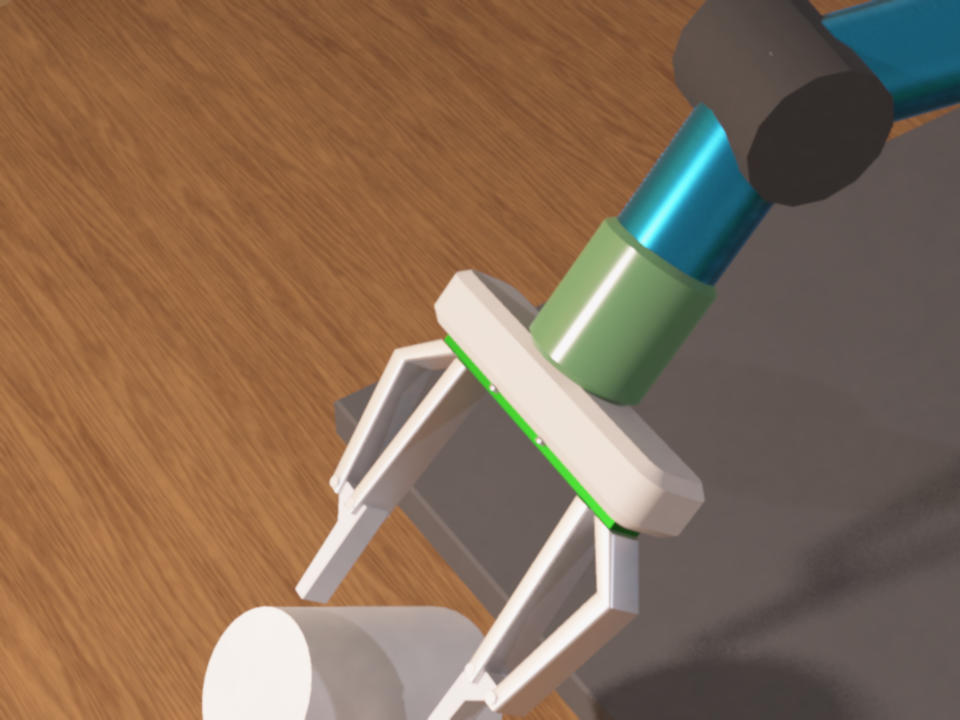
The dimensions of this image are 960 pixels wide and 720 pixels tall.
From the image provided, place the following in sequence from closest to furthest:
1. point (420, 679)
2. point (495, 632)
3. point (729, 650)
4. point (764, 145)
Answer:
point (764, 145) → point (495, 632) → point (420, 679) → point (729, 650)

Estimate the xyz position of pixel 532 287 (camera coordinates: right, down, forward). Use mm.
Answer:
(74, -102, 2363)

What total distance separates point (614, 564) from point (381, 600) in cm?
141.2

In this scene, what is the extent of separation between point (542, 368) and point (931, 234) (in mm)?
528

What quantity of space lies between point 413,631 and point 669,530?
0.428ft

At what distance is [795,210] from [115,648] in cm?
112.8

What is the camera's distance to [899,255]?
1.052 m

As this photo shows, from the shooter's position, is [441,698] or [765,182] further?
[441,698]

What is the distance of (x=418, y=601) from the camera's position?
1973 millimetres

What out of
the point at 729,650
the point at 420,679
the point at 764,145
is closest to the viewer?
the point at 764,145

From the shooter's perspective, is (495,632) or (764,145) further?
(495,632)

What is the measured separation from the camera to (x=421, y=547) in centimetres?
203.1

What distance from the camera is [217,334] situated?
2292 mm

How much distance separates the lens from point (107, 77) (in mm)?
2717

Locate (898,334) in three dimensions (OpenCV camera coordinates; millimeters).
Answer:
(249, -15, 1002)

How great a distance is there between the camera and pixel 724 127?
0.582 m

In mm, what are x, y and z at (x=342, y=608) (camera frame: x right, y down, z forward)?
(-55, 99, 667)

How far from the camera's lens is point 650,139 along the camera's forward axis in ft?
8.552

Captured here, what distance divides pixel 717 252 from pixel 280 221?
6.267ft

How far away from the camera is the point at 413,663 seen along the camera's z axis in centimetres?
65.4

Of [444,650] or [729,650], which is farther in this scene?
[729,650]

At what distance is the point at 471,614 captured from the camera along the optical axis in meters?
1.960

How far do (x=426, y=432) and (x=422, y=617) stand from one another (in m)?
0.077
